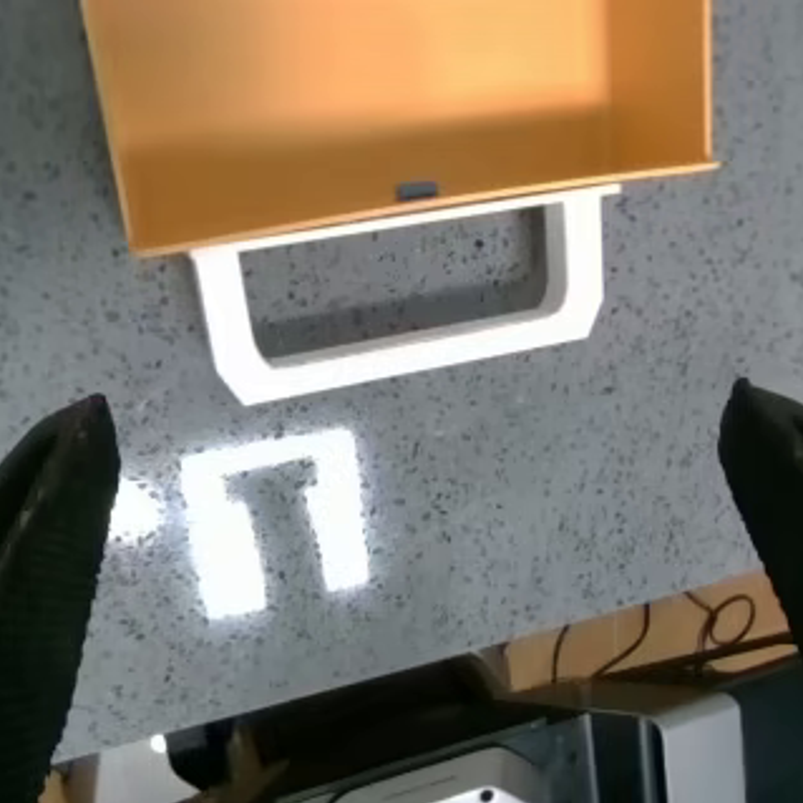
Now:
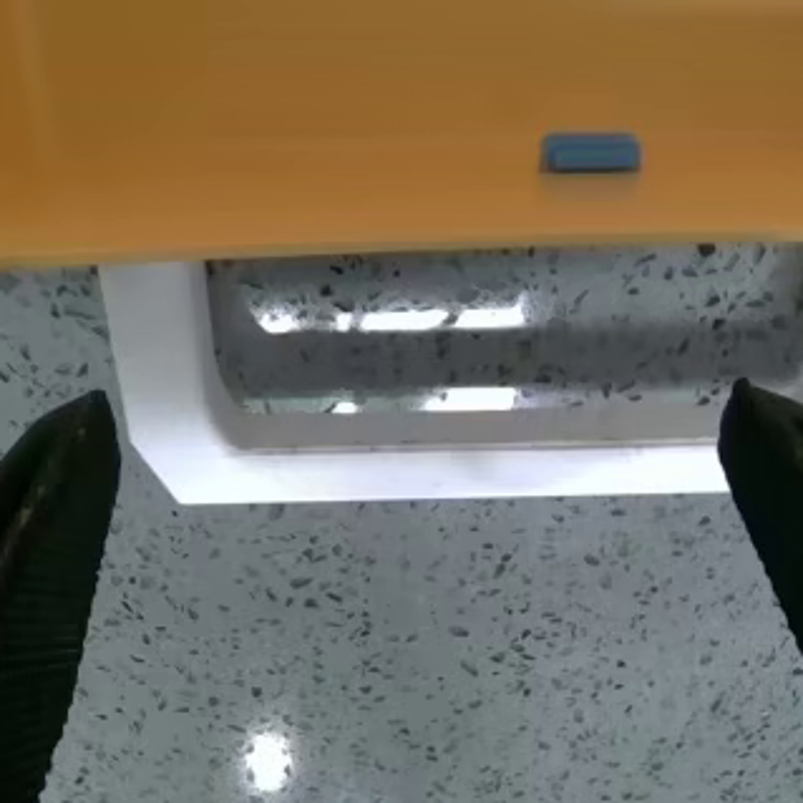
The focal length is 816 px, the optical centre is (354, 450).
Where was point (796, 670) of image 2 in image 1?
[599, 491]
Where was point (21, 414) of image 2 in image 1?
[122, 397]
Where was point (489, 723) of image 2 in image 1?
[430, 569]
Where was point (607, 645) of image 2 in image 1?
[488, 494]
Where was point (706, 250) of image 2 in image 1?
[479, 244]
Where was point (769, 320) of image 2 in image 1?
[520, 277]
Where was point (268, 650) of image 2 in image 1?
[285, 539]
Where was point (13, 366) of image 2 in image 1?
[117, 367]
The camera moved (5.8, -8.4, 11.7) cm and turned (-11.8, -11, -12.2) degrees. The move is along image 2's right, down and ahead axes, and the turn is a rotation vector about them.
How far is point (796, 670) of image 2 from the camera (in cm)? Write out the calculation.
Match in image 1: (599, 491)
Lens distortion: small
Corrected for the turn = (599, 491) rotated by (11.8, 11, 12.2) degrees = (786, 393)
Shift in y = 393 - 670 = -277 px
Pixels from centre = 393 - 450 = -57 px
Depth = (focal length * move down - pixels from centre * move ahead) / shift = (816 * (-8.4) - (-57) * 11.7) / (-277) = (-6854.4 - (-666.9)) / (-277) = -6187.5 / (-277) = 22.3 cm
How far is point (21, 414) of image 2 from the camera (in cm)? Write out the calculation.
Match in image 1: (122, 397)
Lens distortion: small
Corrected for the turn = (122, 397) rotated by (11.8, 11, 12.2) degrees = (312, 197)
Shift in x = 312 - 21 = 291 px
Pixels from centre = 312 - 354 = -42 px
Depth = (focal length * move right - pixels from centre * move ahead) / shift = (816 * 5.8 - (-42) * 11.7) / 291 = (4732.8 - (-491.4)) / 291 = 5224.2 / 291 = 18.0 cm
